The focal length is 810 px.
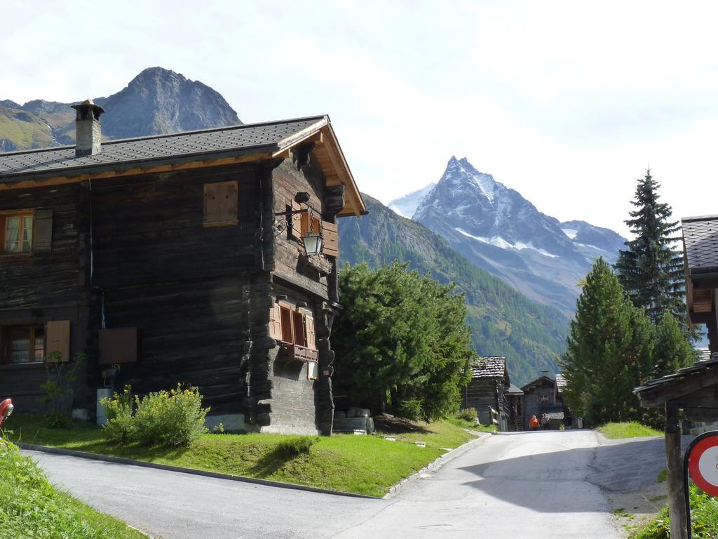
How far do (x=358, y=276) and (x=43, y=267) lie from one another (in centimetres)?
1115

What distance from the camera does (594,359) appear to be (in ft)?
124

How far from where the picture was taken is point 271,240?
72.1ft

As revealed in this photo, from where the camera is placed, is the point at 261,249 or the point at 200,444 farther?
the point at 261,249

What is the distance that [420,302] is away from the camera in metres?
31.6

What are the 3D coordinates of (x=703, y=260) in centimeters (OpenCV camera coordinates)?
(692, -19, 1628)

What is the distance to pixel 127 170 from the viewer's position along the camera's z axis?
22141 millimetres

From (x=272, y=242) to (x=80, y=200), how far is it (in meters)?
5.87

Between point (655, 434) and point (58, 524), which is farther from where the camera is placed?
point (655, 434)

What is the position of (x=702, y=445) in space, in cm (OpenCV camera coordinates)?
(346, 177, 818)

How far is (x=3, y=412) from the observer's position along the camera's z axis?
10.0 m

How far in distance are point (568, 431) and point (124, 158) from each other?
2481cm

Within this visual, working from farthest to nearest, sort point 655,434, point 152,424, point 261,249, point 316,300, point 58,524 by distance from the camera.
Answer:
1. point 655,434
2. point 316,300
3. point 261,249
4. point 152,424
5. point 58,524

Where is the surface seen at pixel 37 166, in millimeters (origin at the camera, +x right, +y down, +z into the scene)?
(-9561, -3055, 24125)

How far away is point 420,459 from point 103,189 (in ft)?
38.8

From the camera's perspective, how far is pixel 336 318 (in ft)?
95.8

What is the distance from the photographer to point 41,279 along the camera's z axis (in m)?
23.0

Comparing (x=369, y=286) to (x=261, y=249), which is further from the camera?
(x=369, y=286)

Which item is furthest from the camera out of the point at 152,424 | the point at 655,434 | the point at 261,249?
the point at 655,434

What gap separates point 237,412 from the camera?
70.5ft

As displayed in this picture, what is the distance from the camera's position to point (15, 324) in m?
23.2

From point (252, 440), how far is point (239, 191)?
7.25 meters

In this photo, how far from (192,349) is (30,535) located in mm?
13817
